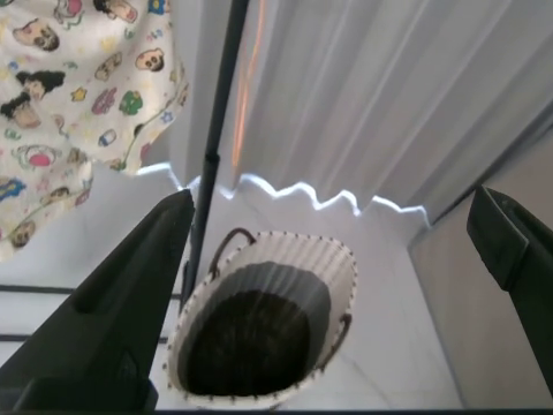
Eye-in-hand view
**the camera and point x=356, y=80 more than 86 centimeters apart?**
yep

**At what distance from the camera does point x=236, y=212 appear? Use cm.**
148.1 centimeters

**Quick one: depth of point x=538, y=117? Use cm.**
126.8 centimeters

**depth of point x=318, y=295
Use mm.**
1095 millimeters

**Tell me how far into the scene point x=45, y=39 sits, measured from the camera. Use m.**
0.482 meters

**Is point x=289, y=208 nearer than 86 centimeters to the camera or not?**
nope

